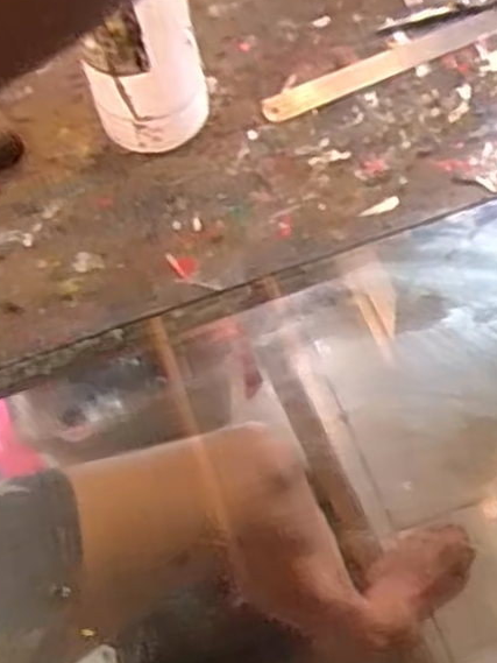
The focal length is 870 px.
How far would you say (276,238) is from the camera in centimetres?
63.0

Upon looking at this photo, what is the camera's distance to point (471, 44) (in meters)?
0.711

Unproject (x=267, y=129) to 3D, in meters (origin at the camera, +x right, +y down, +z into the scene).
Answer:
(0.015, -0.155, 0.684)

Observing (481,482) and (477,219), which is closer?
(481,482)

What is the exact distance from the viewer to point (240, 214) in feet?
2.105

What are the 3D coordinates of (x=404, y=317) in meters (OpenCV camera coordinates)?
(0.106, -0.009, 0.586)

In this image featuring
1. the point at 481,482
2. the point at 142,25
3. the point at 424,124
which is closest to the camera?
the point at 481,482

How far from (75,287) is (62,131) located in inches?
6.27

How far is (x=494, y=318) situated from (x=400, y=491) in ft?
0.462

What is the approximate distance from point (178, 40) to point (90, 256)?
162mm

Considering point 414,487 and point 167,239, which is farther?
point 167,239

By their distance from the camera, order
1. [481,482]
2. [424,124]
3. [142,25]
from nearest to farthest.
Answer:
[481,482] → [142,25] → [424,124]

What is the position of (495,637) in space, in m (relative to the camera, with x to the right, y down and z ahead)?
(0.134, 0.166, 0.455)

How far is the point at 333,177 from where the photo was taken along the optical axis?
0.653 metres

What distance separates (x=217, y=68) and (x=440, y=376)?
33.5 centimetres

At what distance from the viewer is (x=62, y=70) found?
2.363 feet

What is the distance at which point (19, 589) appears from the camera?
0.599 m

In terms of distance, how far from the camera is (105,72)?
0.619 metres

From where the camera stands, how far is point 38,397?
1.028 meters

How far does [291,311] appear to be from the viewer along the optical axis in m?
0.600

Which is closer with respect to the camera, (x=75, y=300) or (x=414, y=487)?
(x=414, y=487)

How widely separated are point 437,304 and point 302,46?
0.276 m

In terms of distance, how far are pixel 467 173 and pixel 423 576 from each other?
1.012 ft
